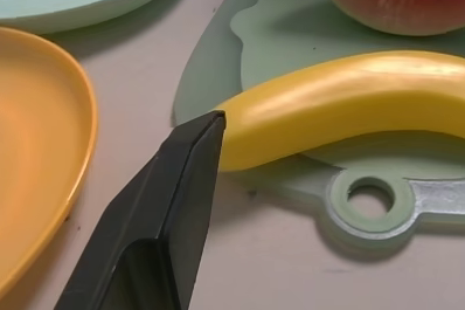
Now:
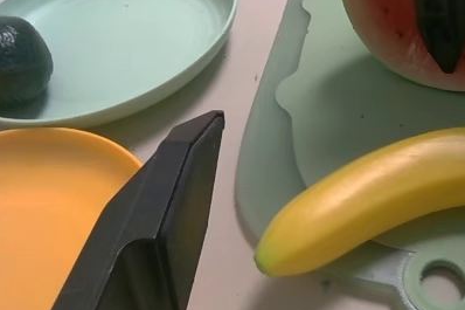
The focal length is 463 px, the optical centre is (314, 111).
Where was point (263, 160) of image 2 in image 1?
[207, 80]
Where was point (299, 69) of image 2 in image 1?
[259, 5]
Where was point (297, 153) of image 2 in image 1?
[243, 76]
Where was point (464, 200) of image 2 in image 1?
[400, 121]
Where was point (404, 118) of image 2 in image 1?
hidden
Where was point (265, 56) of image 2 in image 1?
out of view
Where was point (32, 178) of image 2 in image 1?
out of view
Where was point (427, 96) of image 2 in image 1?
[382, 37]
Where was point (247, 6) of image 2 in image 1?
out of view
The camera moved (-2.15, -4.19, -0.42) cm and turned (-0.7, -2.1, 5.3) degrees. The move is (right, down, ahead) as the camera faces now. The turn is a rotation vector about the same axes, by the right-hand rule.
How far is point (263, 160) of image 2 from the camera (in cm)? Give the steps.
Match in image 1: (207, 80)
Lens distortion: small
With the camera's turn undone = (207, 80) rotated by (0.7, 2.1, -5.3) degrees = (222, 84)
Parallax in y = 84 - 160 = -76 px
Pixels from centre = 84 - 111 = -27 px
Depth = (focal length * move down - pixels from centre * move ahead) / parallax = (463 * (-4.19) - (-27) * (-0.42)) / (-76) = (-1939.97 - 11.34) / (-76) = -1951.31 / (-76) = 25.7 cm
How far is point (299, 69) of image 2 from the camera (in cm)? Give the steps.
Match in image 1: (259, 5)
Lens distortion: small
With the camera's turn undone = (259, 5) rotated by (0.7, 2.1, -5.3) degrees = (266, 4)
Parallax in y = 4 - 69 = -65 px
Pixels from centre = 4 - 111 = -107 px
Depth = (focal length * move down - pixels from centre * move ahead) / parallax = (463 * (-4.19) - (-107) * (-0.42)) / (-65) = (-1939.97 - 44.94) / (-65) = -1984.91 / (-65) = 30.5 cm
